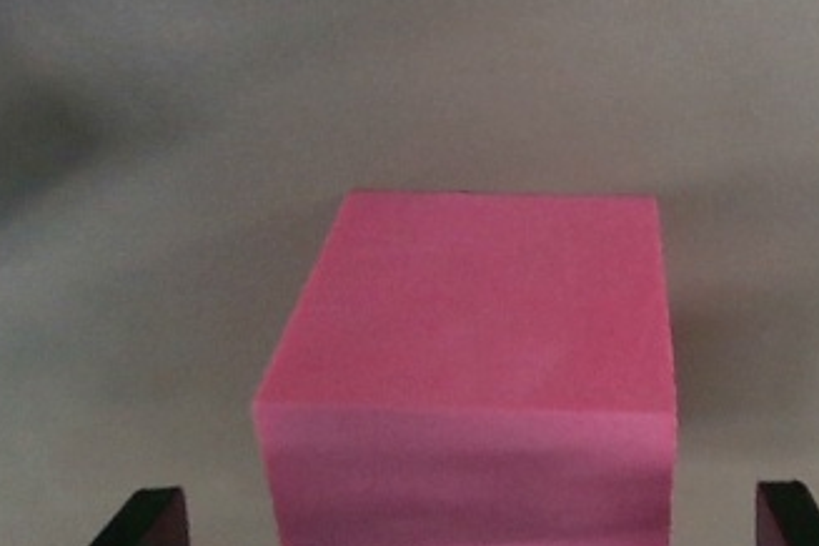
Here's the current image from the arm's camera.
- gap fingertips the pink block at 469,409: 4.2 centimeters
